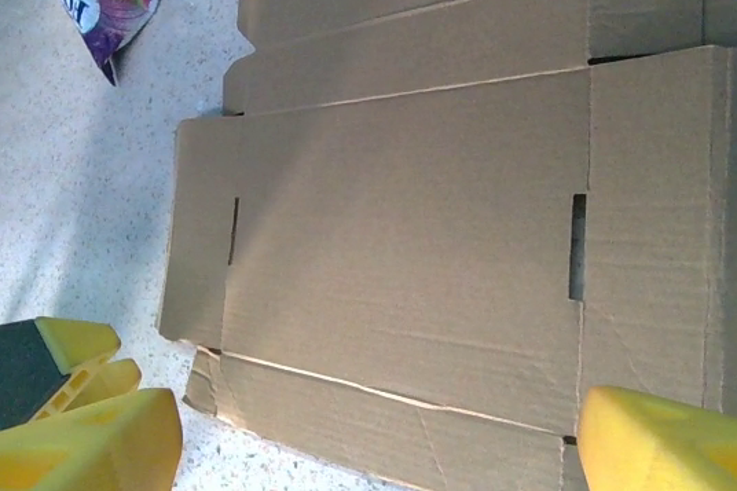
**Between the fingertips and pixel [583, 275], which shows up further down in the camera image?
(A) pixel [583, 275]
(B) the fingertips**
(B) the fingertips

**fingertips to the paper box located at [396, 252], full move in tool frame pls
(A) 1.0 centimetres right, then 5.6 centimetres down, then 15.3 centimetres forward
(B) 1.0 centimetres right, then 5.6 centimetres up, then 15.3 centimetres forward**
(A) 1.0 centimetres right, then 5.6 centimetres down, then 15.3 centimetres forward

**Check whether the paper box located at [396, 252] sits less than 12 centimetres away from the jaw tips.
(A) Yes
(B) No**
(B) No

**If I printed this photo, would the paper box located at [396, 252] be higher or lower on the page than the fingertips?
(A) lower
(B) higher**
(B) higher

